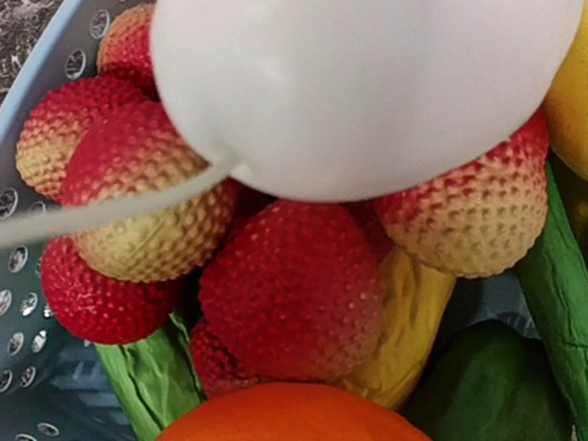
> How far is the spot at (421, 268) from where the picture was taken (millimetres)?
131 millimetres
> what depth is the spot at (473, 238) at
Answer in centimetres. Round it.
8 centimetres
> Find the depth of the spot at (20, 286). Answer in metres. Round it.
0.13 metres
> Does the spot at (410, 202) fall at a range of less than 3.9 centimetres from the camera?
no
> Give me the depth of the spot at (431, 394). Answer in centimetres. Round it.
13 centimetres
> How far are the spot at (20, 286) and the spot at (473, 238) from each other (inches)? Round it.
5 inches
